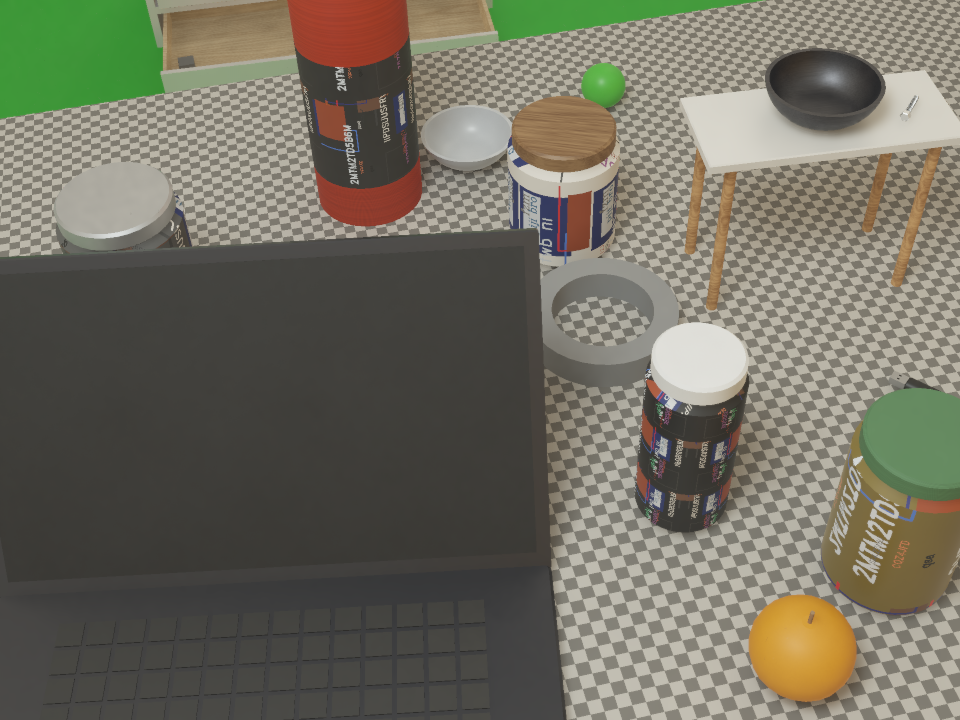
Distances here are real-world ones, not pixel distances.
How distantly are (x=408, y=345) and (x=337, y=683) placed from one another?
205mm

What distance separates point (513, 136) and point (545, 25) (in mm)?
1985

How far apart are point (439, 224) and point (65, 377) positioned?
0.379 metres

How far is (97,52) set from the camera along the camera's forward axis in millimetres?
2819

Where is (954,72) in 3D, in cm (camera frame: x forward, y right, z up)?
(116.3, 43.8, 26.6)

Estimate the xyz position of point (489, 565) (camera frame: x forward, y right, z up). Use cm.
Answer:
(79.7, 0.6, -13.0)

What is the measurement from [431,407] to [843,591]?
0.918 ft

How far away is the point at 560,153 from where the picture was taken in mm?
923

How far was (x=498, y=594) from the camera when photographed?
78.4 centimetres

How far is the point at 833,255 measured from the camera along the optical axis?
1.001 metres

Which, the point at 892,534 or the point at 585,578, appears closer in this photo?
the point at 892,534

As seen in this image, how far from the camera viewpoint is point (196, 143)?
1.127 meters

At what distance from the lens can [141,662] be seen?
76.0 centimetres

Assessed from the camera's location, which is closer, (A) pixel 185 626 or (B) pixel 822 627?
(B) pixel 822 627

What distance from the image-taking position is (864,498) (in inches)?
28.26

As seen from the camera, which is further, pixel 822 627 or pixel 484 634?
pixel 484 634

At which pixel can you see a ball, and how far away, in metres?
(603, 84), 1.114 metres

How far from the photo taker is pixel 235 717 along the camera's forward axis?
732 millimetres
